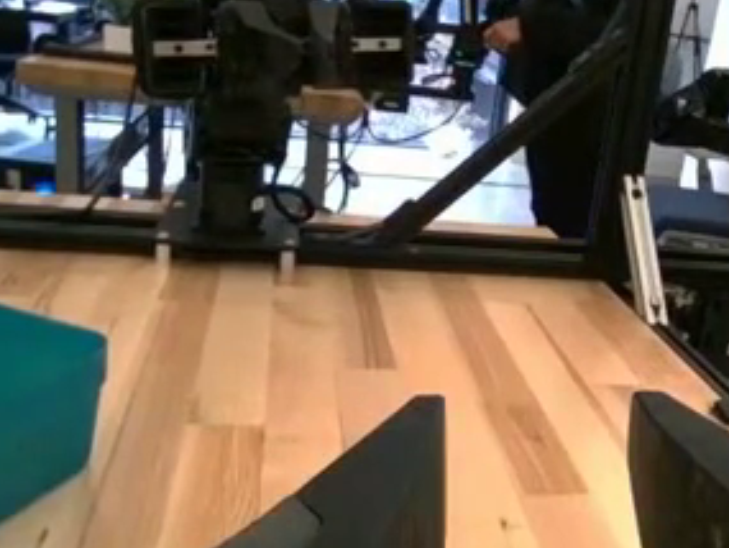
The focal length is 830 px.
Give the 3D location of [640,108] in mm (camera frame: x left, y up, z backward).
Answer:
(-259, 154, -750)

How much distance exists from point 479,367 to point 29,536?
0.31 m

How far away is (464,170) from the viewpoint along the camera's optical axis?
773 mm

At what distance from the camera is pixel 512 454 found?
1.581 feet

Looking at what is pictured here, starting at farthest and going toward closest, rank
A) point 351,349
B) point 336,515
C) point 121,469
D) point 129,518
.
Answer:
point 351,349 > point 121,469 > point 129,518 > point 336,515

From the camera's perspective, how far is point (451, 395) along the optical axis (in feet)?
1.80

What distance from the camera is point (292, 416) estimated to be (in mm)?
510

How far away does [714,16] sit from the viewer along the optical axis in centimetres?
343.1

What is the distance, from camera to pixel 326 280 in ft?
2.43

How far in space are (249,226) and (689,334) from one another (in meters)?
0.45

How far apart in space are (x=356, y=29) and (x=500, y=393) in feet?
0.91

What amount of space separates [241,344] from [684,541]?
0.53 metres

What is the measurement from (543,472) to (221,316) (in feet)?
0.95

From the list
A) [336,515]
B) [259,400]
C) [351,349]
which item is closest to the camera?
[336,515]

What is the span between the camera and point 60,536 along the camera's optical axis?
0.39 metres

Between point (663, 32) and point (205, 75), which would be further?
point (663, 32)

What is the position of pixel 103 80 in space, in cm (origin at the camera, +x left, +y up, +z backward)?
(58.3, 43.9, -197.8)

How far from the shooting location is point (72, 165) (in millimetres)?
2119

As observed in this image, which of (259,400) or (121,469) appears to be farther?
(259,400)

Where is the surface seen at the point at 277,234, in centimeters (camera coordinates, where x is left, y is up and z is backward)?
(7.6, 3.6, -77.8)

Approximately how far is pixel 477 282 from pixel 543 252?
11.2 cm

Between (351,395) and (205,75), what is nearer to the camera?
(351,395)

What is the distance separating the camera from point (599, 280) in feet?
2.64
